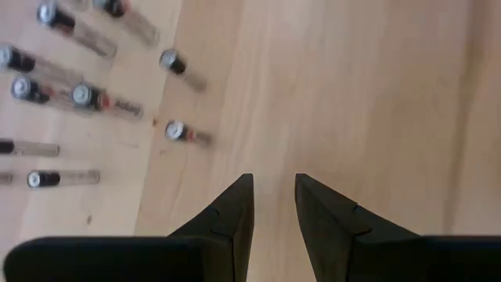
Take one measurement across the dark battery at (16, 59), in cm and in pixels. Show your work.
True span ≈ 1.2 cm
Opposite edges: (14, 70), (18, 50)
Span in the image = √((18 − 14)² + (70 − 50)²) = 20 px
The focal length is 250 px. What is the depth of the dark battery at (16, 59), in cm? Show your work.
Distance = focal length × true span ÷ span in the image = 250 × 1.2 ÷ 20 = 15.0 cm
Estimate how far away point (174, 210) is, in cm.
17.3
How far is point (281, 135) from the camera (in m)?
0.168
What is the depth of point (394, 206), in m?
0.151
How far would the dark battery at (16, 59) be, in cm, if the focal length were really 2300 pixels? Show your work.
Distance = focal length × true span ÷ span in the image = 2300 × 1.2 ÷ 20 = 138.0 cm
